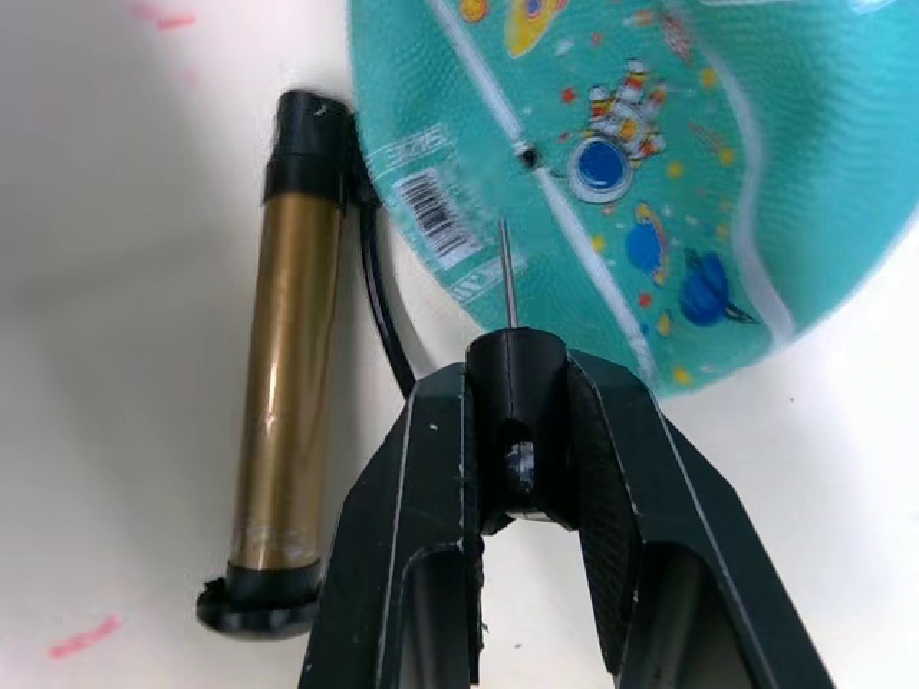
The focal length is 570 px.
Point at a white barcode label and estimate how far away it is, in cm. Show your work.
Location: (422, 193)
Edge pixels: (412, 175), (462, 258)
Span in the image = √((462 - 412)² + (258 - 175)²) = 97 px
True span ≈ 3.0 cm
Distance = focal length × true span / span in the image = 570 × 3.0 / 97 = 17.6 cm
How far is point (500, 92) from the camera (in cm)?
16.9
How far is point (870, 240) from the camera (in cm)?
12.0
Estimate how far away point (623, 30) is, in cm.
14.9
